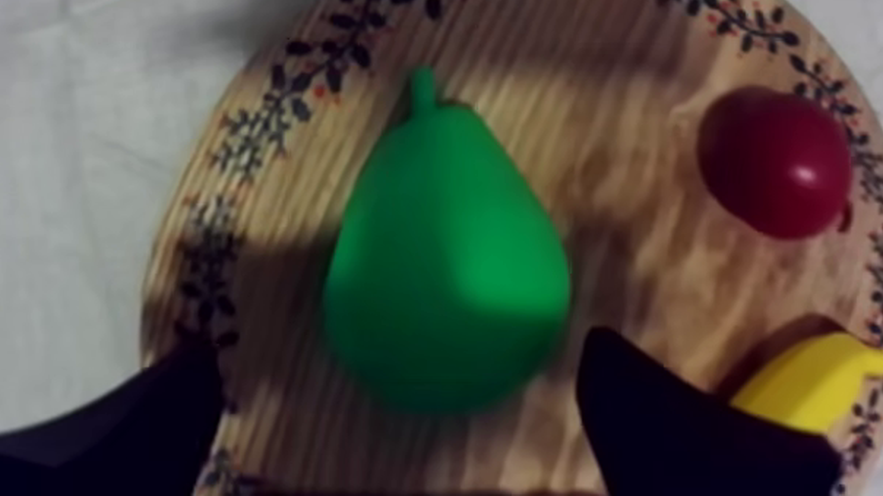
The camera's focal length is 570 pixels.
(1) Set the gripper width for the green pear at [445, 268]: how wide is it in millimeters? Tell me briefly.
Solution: It measures about 59 mm.
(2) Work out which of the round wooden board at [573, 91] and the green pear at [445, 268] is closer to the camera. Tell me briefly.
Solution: The green pear is the nearer one.
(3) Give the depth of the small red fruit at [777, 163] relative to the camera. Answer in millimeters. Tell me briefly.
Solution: Around 141 mm.
